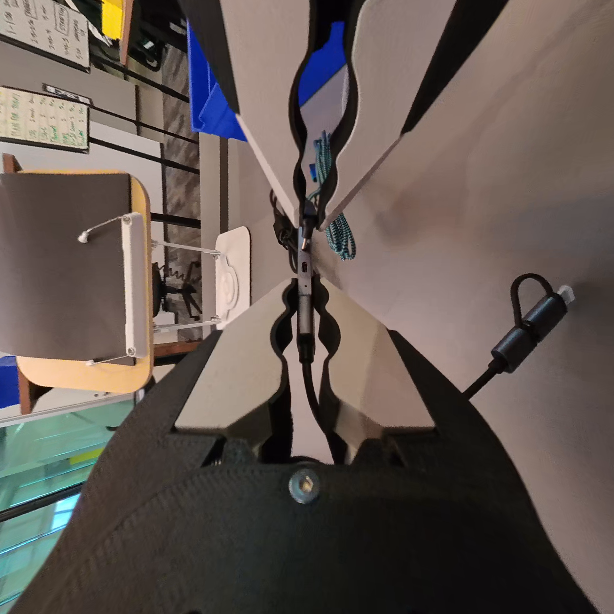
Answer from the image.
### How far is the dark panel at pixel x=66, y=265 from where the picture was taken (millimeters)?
about 397 millimeters

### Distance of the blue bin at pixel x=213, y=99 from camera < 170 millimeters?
no

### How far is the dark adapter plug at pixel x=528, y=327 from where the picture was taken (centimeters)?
about 13.2 centimeters

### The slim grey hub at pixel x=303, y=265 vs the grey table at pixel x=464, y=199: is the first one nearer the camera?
yes

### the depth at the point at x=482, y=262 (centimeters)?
about 18.0 centimeters

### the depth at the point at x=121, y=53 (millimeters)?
about 1872 millimeters

